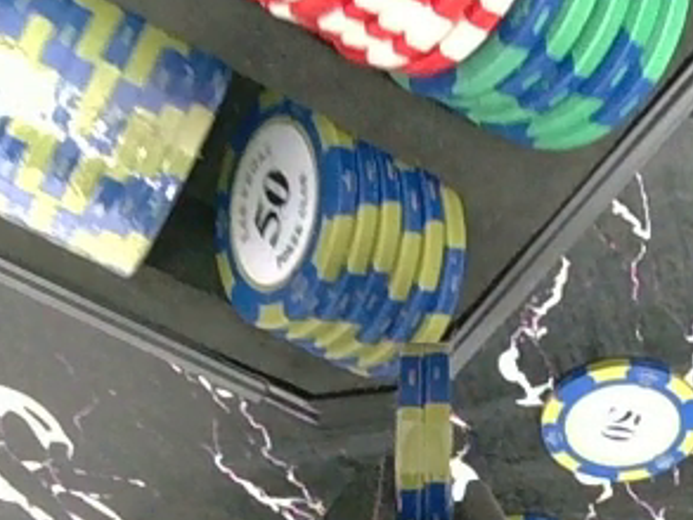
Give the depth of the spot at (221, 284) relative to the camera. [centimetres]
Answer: The camera is 17.7 centimetres from the spot at (221, 284).
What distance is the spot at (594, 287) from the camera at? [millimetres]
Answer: I'd estimate 226 millimetres.
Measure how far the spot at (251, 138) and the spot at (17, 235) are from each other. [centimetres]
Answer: About 4.1 centimetres.
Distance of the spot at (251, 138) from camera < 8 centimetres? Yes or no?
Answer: no
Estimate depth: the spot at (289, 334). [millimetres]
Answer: Roughly 165 millimetres.
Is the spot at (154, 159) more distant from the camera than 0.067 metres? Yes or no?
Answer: yes
